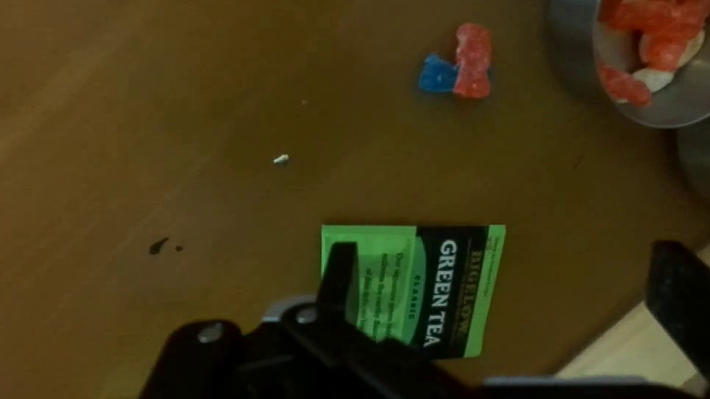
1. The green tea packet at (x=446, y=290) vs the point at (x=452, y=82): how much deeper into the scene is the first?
4.1 centimetres
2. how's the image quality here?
it's a bit dim and soft, though the larger print is still readable.
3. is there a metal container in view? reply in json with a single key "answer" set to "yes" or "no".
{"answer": "yes"}
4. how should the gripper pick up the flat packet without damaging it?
pinch it gently by an edge so the thin wrapper doesn't tear or crumple.
